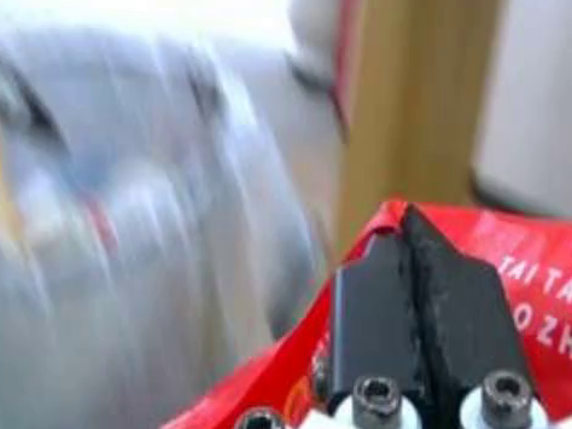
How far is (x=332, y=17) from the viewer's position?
6.767ft

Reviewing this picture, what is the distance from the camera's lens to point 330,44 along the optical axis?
2.09 metres

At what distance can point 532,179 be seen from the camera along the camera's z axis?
1.30m

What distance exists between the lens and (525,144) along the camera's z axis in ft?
4.29
